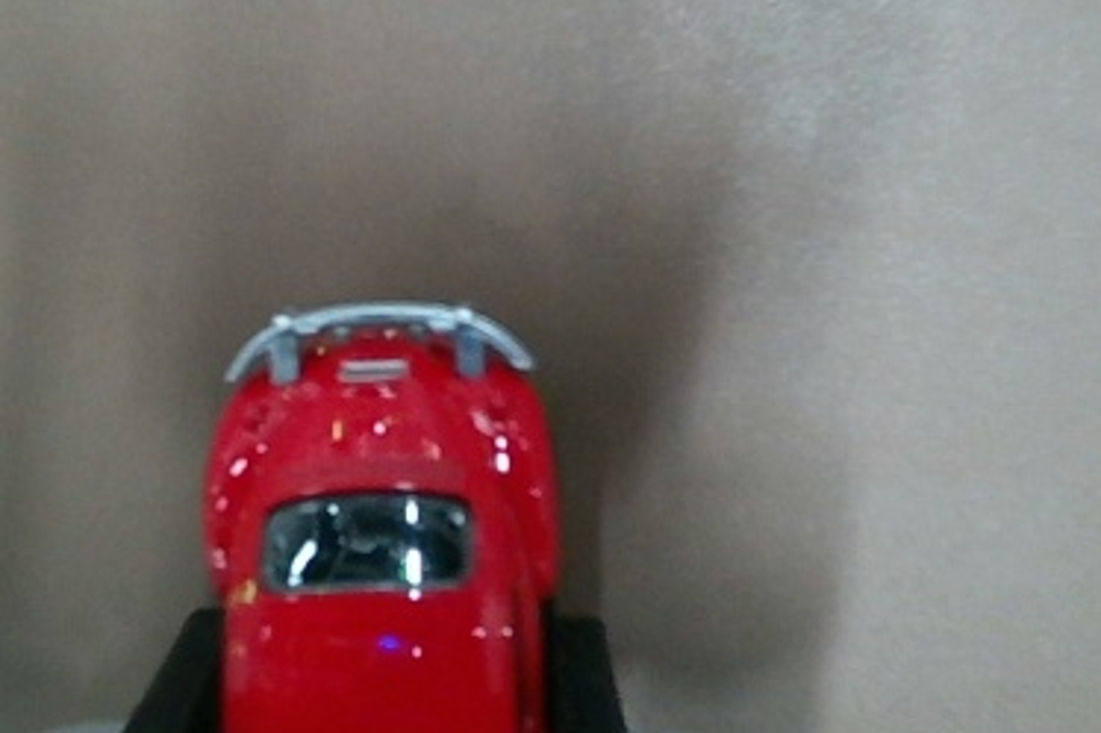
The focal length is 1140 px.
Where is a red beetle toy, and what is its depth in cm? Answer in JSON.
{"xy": [384, 543], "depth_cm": 12.7}
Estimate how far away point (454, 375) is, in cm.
14.0
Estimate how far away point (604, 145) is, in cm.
15.0
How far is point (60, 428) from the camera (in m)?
0.159
